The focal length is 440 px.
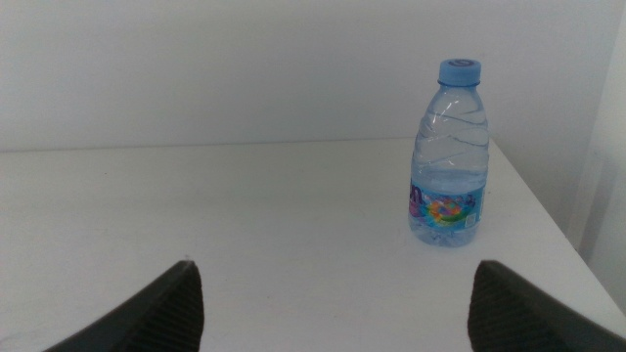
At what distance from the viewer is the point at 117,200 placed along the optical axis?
1.698ft

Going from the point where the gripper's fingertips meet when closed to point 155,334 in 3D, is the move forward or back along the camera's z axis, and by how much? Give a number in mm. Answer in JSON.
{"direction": "back", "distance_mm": 31}

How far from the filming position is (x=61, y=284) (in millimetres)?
390

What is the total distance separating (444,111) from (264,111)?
33.6 cm

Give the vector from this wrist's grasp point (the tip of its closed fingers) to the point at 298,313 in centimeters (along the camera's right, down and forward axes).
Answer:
(-1.8, 7.8, 23.3)

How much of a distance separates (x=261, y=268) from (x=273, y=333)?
77 mm

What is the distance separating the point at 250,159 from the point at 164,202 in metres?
0.14

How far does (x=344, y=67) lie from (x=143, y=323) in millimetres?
550

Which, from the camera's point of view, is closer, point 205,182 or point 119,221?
point 119,221

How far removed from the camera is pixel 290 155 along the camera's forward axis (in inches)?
24.08

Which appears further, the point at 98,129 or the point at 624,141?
the point at 98,129

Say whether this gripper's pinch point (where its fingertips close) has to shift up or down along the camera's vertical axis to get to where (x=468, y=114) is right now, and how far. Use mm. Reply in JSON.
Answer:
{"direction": "up", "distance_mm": 79}

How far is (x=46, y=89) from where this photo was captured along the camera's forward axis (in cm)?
63.2

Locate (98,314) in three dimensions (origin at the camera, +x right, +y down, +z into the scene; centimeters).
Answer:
(-17.2, 11.2, 35.7)

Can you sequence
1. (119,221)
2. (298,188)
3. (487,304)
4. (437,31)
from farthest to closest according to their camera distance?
(437,31) > (298,188) > (119,221) > (487,304)

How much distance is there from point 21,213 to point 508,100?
0.62 meters

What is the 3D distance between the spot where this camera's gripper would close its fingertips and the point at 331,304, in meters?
0.25

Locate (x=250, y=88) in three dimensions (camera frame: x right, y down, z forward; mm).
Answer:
(-87, -122, 621)

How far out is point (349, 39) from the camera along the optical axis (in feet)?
1.91

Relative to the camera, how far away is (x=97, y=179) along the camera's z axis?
0.57 metres

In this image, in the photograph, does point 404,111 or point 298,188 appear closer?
point 298,188

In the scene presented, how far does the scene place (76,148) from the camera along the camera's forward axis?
677 mm

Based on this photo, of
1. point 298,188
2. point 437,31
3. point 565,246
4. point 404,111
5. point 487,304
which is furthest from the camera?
point 404,111

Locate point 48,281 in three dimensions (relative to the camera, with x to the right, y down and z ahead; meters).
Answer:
(-0.235, 0.094, 0.395)

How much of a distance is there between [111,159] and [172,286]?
1.894ft

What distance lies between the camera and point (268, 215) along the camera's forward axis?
1.564 feet

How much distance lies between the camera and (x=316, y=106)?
0.63 m
